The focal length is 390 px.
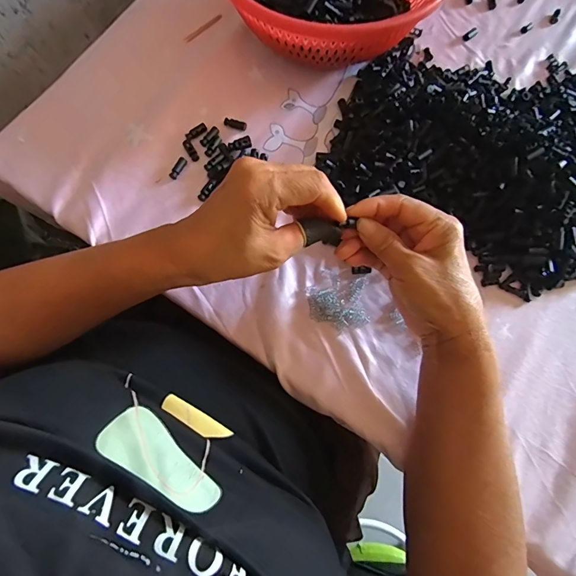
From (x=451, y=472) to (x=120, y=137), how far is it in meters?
0.448

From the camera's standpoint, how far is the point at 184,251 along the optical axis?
275 mm

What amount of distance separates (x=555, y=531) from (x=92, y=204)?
0.510m

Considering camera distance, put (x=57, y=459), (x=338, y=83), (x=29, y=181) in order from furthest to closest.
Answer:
1. (x=338, y=83)
2. (x=29, y=181)
3. (x=57, y=459)

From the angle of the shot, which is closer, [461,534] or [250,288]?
[461,534]

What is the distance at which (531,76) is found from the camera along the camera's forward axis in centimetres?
46.1

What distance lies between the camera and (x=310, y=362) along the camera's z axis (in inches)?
14.16

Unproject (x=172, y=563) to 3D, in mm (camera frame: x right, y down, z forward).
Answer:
(-58, 138, 197)

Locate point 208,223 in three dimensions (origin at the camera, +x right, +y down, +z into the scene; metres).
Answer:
(-0.055, -0.045, 0.270)

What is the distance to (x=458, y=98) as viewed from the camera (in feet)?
1.308

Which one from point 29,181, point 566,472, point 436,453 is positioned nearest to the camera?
point 436,453

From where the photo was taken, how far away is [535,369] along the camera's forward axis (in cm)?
36.1

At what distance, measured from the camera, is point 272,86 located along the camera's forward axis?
1.490 feet

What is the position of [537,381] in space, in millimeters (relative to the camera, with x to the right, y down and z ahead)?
(226, 85, 357)

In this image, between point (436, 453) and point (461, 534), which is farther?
point (436, 453)

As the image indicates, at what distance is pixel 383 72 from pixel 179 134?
0.238 metres

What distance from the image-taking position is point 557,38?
484 millimetres

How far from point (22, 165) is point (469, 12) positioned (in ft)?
1.835

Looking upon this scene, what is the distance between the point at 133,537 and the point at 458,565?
216mm

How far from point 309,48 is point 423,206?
0.221 meters

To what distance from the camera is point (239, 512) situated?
0.234 m

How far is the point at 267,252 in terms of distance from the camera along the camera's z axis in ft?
0.908

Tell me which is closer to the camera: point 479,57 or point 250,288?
point 250,288
